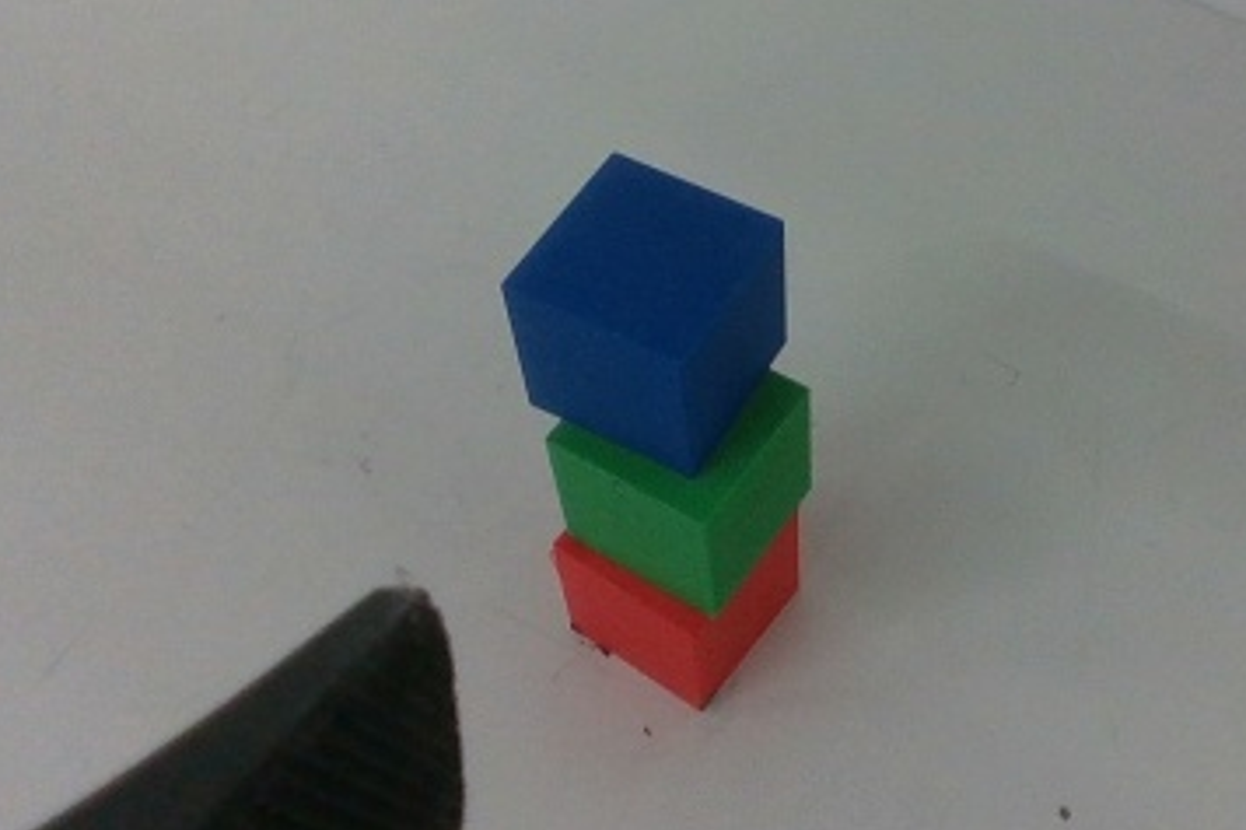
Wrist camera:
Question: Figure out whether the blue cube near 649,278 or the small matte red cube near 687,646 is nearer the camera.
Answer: Should be the blue cube.

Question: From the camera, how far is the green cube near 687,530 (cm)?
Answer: 39.4cm.

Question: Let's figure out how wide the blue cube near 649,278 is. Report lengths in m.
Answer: About 0.065m.

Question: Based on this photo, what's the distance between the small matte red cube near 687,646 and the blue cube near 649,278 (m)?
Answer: My estimate is 0.118m.

